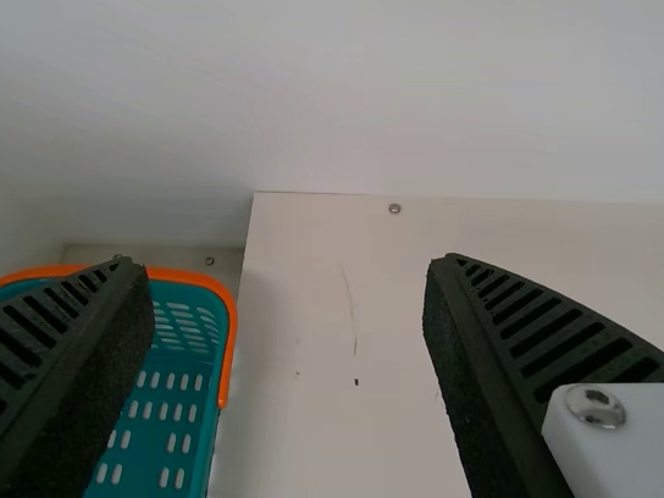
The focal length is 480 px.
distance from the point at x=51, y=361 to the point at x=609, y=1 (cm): 45.6
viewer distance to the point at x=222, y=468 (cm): 43.4
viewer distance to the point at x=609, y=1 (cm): 37.5
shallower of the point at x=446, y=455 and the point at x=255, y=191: point at x=446, y=455
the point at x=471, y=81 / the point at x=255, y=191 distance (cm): 28.4
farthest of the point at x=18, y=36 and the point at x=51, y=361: point at x=18, y=36
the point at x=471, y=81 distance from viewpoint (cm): 44.4
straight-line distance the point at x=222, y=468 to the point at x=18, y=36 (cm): 43.4
